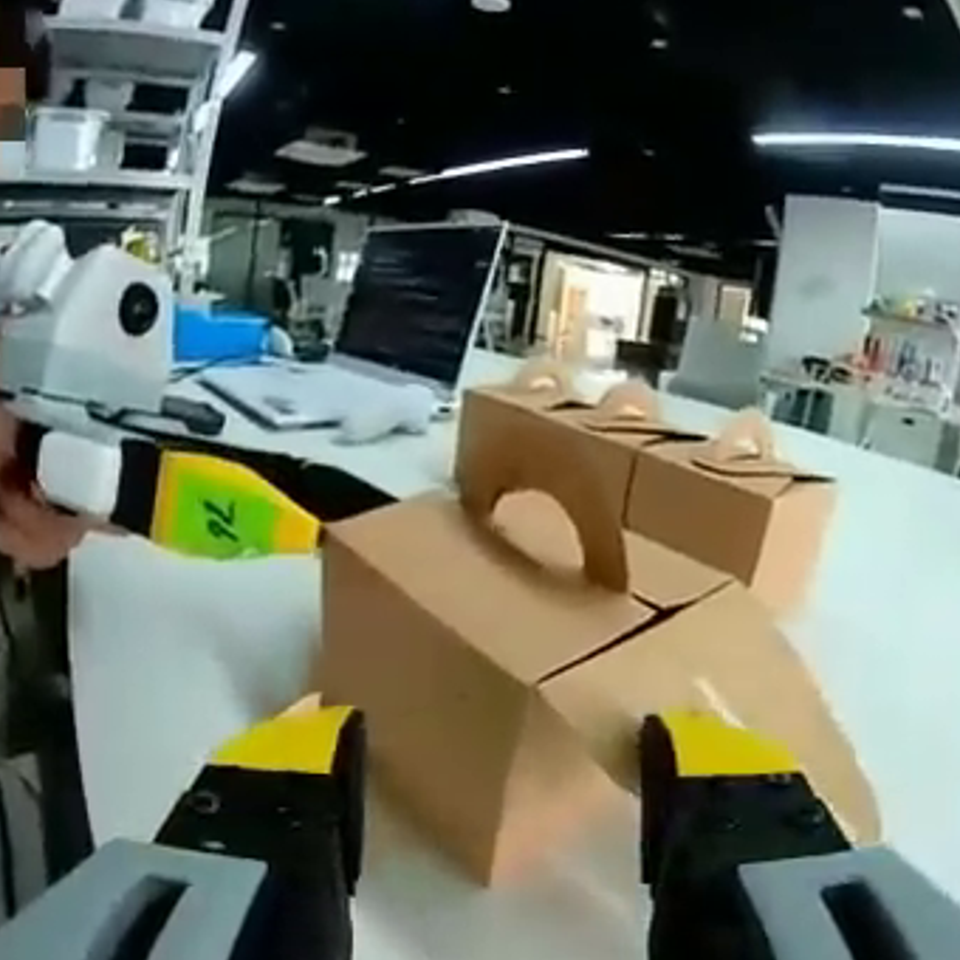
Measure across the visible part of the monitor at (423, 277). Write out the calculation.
Physical span ≈ 23.0 cm
Edge pixels: (395, 373), (439, 224)
Apparent span = sqrt((439 - 395)^2 + (373 - 224)^2) = 155 px
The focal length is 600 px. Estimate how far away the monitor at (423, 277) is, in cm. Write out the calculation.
Depth = focal length * physical span / apparent span = 600 * 23.0 / 155 = 89.0 cm
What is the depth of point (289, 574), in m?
0.31
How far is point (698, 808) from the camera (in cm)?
7.2
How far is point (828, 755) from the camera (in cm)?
11.2
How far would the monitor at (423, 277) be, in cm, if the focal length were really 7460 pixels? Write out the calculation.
Depth = focal length * physical span / apparent span = 7460 * 23.0 / 155 = 1107.0 cm
